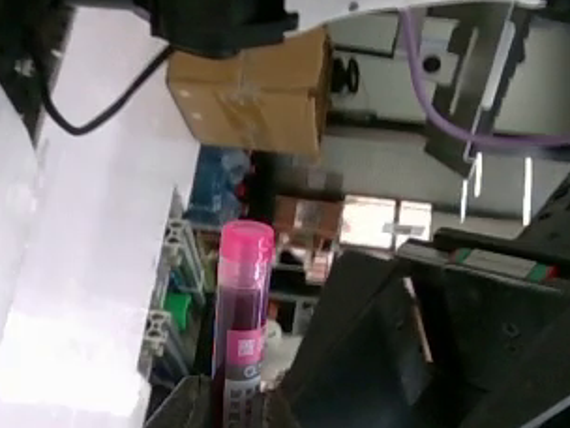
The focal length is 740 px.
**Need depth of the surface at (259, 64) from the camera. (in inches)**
30.8 inches.

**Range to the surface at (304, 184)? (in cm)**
406.6 centimetres.

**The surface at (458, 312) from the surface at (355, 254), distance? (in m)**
0.035 metres.

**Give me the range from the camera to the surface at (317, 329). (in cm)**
20.6 centimetres.

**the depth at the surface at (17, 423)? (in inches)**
19.5 inches.

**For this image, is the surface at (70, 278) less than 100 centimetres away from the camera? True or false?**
True.

